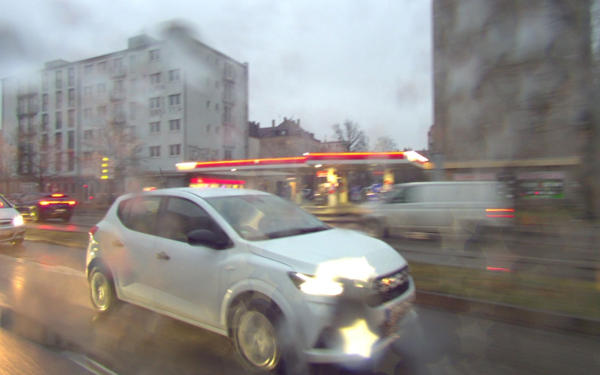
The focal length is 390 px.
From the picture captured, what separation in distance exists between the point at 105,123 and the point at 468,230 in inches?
1857

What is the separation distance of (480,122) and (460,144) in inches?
103

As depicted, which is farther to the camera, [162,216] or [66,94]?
[66,94]

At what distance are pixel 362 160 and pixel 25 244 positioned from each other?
24.8 m

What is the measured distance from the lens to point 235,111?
170 ft

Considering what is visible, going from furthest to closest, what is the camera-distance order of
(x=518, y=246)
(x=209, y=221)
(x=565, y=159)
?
(x=565, y=159) → (x=518, y=246) → (x=209, y=221)

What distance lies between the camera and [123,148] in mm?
46931

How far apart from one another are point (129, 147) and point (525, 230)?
4440 cm

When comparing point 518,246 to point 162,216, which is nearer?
point 162,216

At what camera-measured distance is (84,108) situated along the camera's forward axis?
164 feet

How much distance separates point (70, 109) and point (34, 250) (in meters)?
50.0

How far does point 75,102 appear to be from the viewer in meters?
50.8

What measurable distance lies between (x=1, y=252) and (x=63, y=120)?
50.6m

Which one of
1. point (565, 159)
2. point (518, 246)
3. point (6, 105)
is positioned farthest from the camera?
point (6, 105)

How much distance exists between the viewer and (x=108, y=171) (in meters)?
37.6

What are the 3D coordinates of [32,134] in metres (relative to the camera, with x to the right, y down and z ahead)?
(-38.47, -7.39, 54.63)

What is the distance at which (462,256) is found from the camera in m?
12.8

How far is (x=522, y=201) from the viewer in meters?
12.4

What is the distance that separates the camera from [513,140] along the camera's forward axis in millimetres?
37331

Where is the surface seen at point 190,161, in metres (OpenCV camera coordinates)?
(-12.30, -2.82, 43.37)

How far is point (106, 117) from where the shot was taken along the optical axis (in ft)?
158

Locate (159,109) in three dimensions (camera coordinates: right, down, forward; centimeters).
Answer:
(-1626, -873, 4461)

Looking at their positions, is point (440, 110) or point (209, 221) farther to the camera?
point (440, 110)
